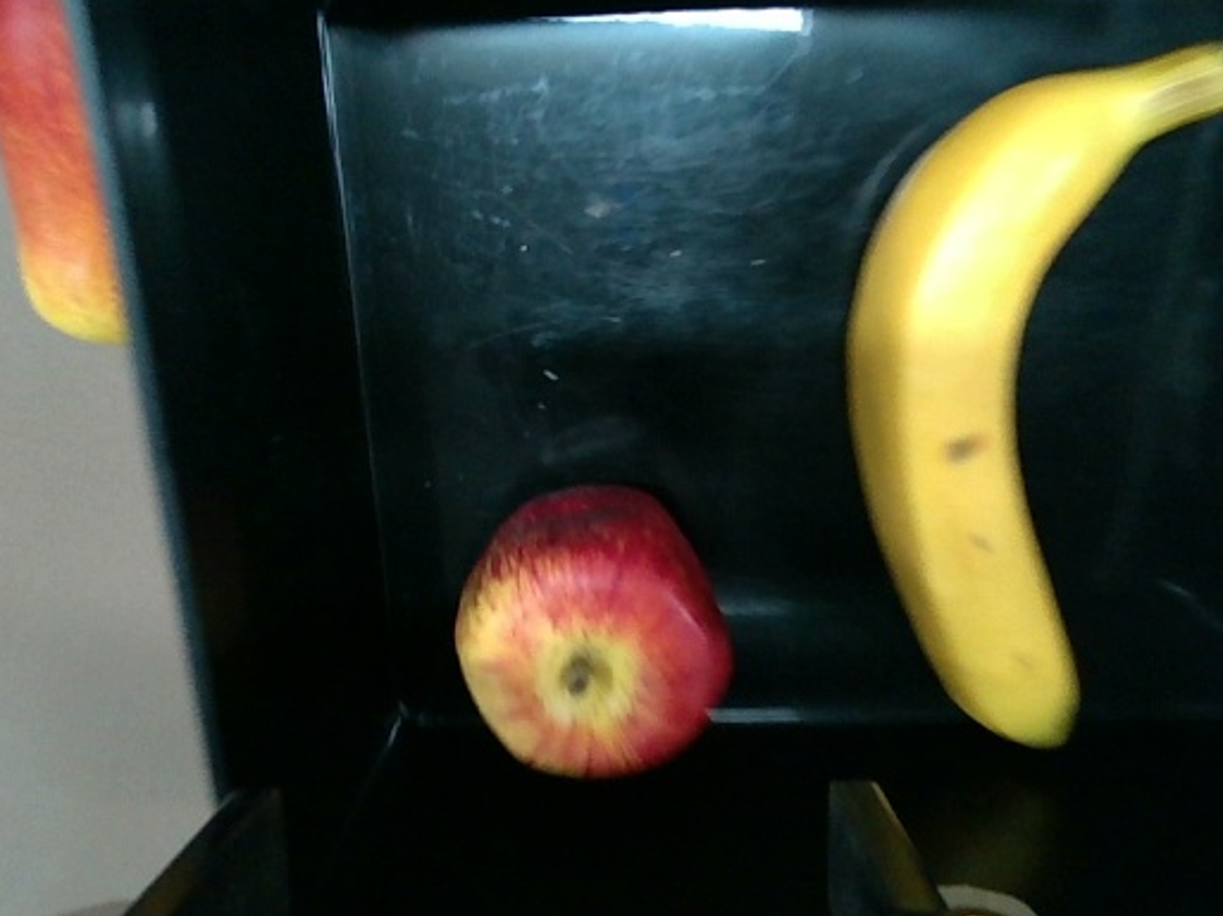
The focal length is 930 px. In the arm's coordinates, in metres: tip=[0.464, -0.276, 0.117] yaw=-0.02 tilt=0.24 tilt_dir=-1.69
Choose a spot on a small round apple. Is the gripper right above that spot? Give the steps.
Small round apple: pixel (590, 635)
Going straight down, the gripper lands at: (581, 642)
Offset right in the image ≈ 0.002 m
Offset up in the image ≈ 0.001 m
Image right, in the arm's axes = (cos(yaw), sin(yaw)) = (cos(-0.02), sin(-0.02)) = (1.000, -0.020)
Image up, in the arm's axes = (-sin(yaw), cos(yaw)) = (0.020, 1.000)
Move = offset right × image right + offset up × image up = 0.002 × (1.000, -0.020) + 0.001 × (0.020, 1.000) = (0.002, 0.001) m
Goal = tip + move = (0.464, -0.276) + (0.002, 0.001) = (0.466, -0.275) m
Distance to move = √(0.002² + 0.001²) = 0.002 m
Lined up (within 0.02 m)? 0.002 < 0.02, so yes
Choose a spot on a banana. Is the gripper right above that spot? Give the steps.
Banana: pixel (971, 232)
Going straight down, the gripper lands at: (581, 642)
Offset right in the image ≈ 0.093 m
Offset up in the image ≈ 0.090 m
Image right, in the arm's axes = (cos(yaw), sin(yaw)) = (cos(-0.02), sin(-0.02)) = (1.000, -0.020)
Image up, in the arm's axes = (-sin(yaw), cos(yaw)) = (0.020, 1.000)
Move = offset right × image right + offset up × image up = 0.093 × (1.000, -0.020) + 0.090 × (0.020, 1.000) = (0.095, 0.088) m
Goal = tip + move = (0.464, -0.276) + (0.095, 0.088) = (0.559, -0.188) m
Distance to move = √(0.095² + 0.088²) = 0.129 m
Lined up (within 0.02 m)? 0.129 ≥ 0.02, so no
